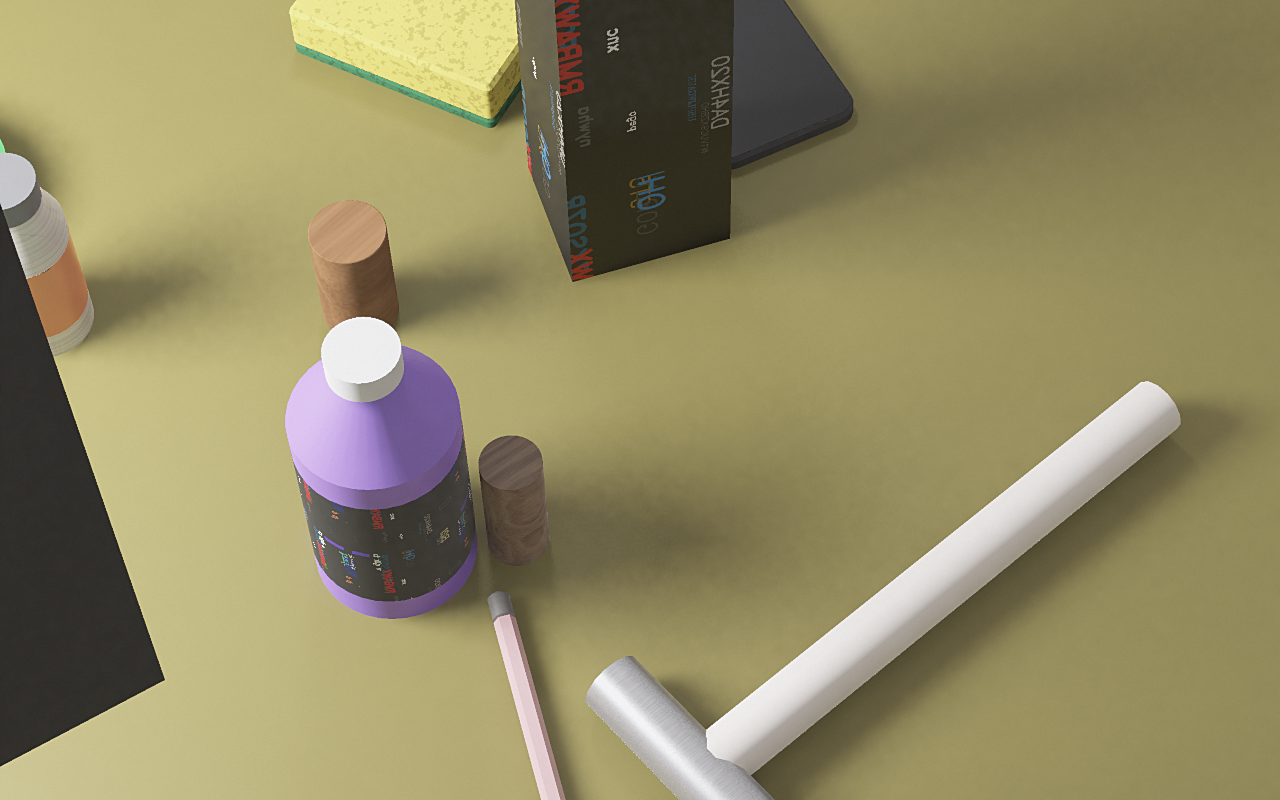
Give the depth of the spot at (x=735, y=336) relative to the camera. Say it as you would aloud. One hundred twenty-three centimetres.
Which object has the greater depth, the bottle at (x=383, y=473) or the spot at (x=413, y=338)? The spot at (x=413, y=338).
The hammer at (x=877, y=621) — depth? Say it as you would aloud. One hundred twelve centimetres.
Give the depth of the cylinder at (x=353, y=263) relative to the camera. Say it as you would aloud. One hundred nineteen centimetres.
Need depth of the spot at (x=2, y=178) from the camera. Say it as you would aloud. One hundred sixteen centimetres.
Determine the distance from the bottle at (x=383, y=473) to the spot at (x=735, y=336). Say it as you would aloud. Twenty-two centimetres.
